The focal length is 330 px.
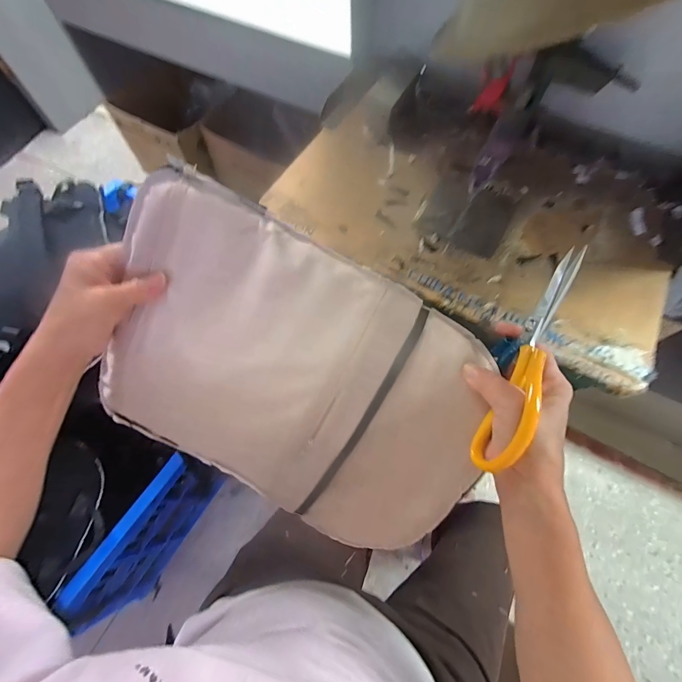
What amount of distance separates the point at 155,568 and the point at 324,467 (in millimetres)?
910

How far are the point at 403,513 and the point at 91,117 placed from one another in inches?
97.86

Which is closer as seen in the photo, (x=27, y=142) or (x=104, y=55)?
(x=104, y=55)

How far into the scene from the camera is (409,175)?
1.501ft

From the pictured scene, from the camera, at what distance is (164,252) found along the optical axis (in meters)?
0.293

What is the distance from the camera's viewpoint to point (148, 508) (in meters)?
0.609

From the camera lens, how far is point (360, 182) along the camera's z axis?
451 mm

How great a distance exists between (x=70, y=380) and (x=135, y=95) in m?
1.149

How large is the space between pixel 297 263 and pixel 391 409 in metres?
0.152

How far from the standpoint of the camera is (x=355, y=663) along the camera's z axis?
1.053 feet

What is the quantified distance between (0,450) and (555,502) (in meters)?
0.430

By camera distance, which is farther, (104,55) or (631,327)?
(104,55)

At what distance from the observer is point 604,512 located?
1.001 meters

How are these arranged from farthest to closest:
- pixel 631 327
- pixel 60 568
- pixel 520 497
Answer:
1. pixel 60 568
2. pixel 631 327
3. pixel 520 497

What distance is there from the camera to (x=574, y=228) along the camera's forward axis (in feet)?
1.411

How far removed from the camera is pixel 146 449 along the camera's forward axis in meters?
0.665

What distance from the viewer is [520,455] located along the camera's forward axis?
9.50 inches

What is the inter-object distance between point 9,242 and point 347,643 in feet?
2.717

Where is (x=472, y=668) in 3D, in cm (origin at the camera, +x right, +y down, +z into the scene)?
(16.4, 40.7, 41.7)

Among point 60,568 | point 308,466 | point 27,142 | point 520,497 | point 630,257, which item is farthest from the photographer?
point 27,142

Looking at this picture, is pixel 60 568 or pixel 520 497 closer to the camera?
pixel 520 497

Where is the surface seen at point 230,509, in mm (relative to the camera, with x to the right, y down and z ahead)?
(-339, 518, 1028)

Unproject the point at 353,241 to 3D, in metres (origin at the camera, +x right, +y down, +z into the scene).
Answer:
(0.015, -0.120, 0.406)
